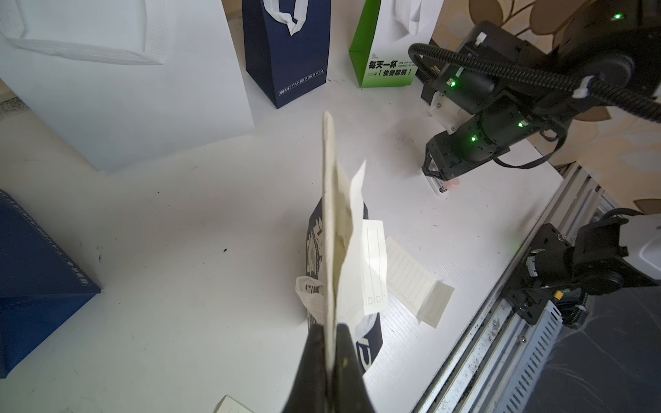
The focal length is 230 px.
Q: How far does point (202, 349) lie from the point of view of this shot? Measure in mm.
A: ~295 mm.
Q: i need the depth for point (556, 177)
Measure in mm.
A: ~527 mm.
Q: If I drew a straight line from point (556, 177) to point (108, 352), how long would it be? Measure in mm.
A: ~853 mm.
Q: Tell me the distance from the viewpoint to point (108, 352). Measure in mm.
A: ~275 mm.
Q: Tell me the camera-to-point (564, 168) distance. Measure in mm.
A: ~573 mm.
